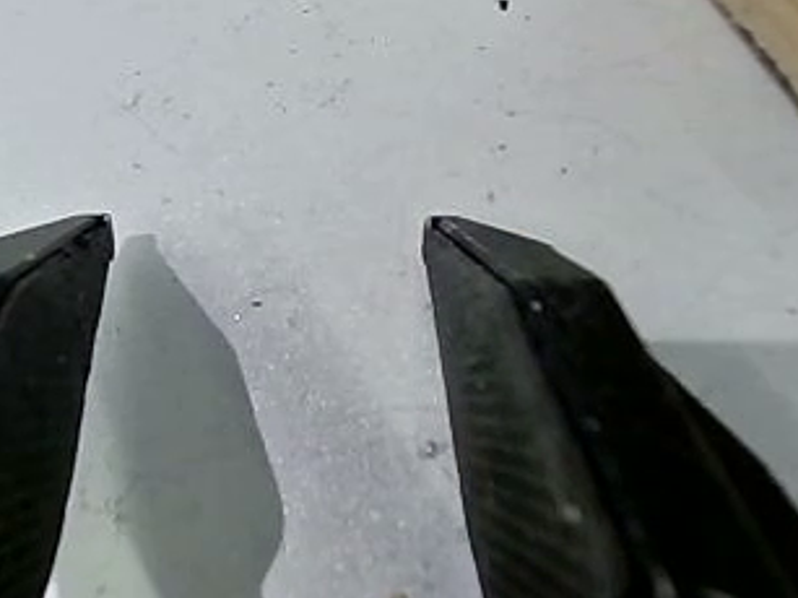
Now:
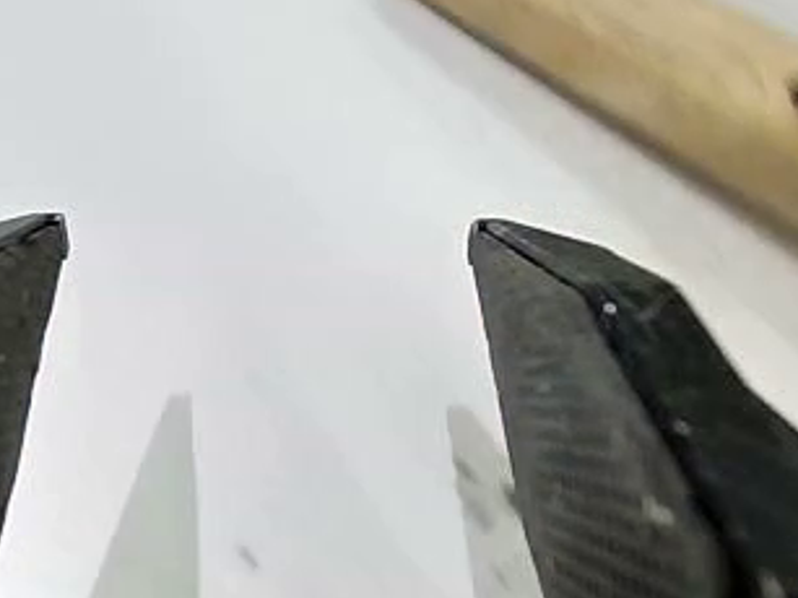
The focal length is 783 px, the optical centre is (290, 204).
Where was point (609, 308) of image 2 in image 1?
on the gripper
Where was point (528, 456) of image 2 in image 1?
on the gripper
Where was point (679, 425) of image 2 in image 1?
on the gripper
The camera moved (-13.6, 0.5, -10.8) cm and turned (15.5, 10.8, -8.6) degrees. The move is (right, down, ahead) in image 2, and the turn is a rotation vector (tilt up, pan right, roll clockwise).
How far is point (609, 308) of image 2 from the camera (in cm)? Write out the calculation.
Same point in image 1: it moves with the camera, so can't triangulate
Depth by eye: about 6.8 cm
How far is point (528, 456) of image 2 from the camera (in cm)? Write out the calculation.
Same point in image 1: it moves with the camera, so can't triangulate
Depth by eye: about 8.3 cm
